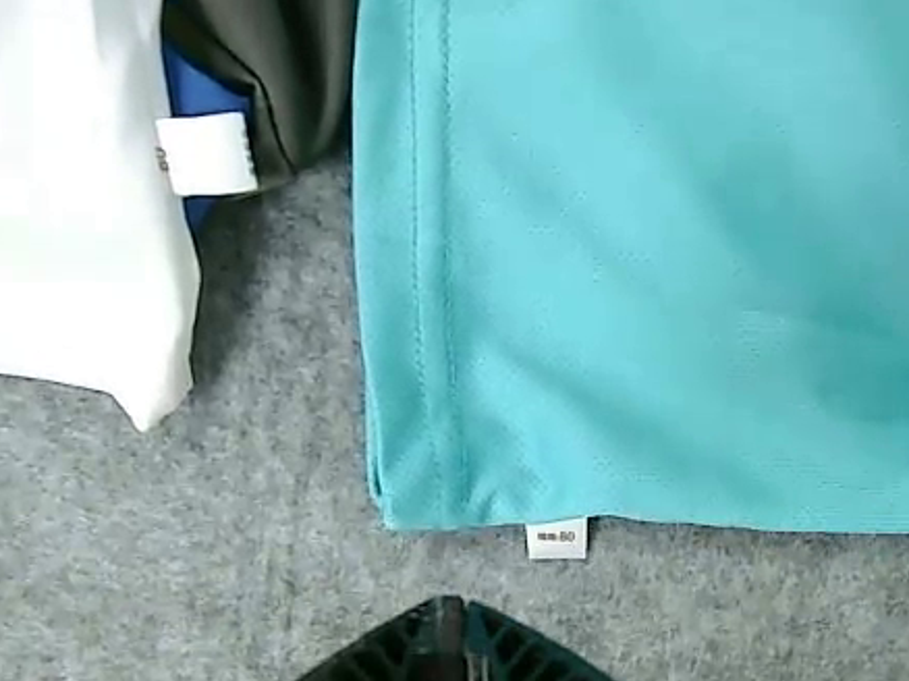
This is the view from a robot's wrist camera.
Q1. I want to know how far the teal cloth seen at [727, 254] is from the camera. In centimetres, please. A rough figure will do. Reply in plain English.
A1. The teal cloth seen at [727, 254] lies at roughly 20 cm from the camera.

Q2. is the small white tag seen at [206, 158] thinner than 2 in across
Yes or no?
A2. yes

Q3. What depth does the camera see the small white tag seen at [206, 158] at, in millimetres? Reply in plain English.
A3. Along the camera's viewing axis, the small white tag seen at [206, 158] is 176 mm out.

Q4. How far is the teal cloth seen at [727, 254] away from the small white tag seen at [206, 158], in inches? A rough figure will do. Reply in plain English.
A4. The teal cloth seen at [727, 254] and the small white tag seen at [206, 158] sit about 4 in from each other.

